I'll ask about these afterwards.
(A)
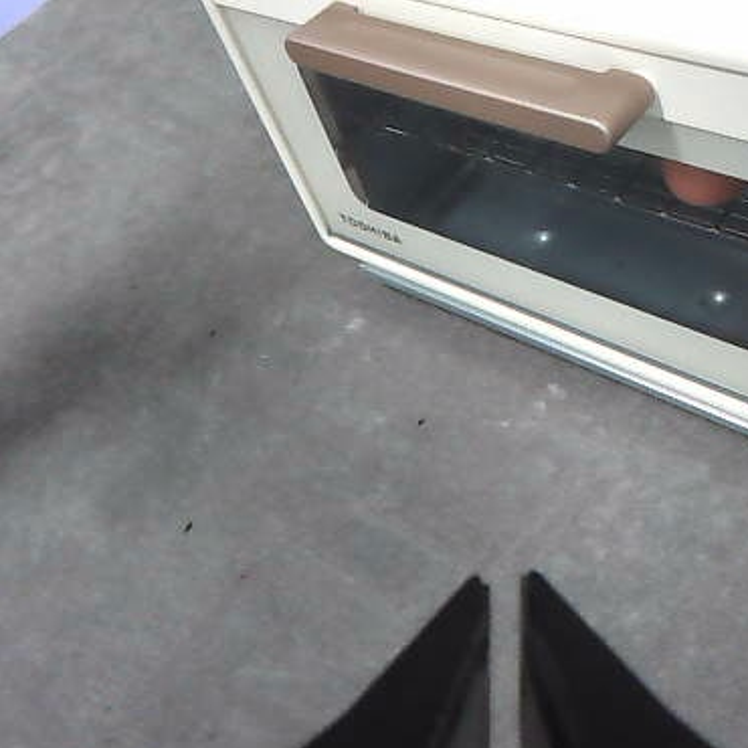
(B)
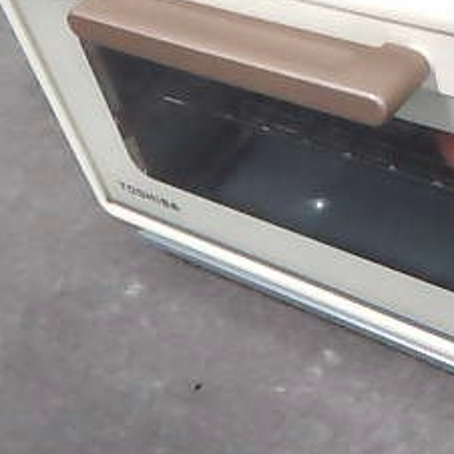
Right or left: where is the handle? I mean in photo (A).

right

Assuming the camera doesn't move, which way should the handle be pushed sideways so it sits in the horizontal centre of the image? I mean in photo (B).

left

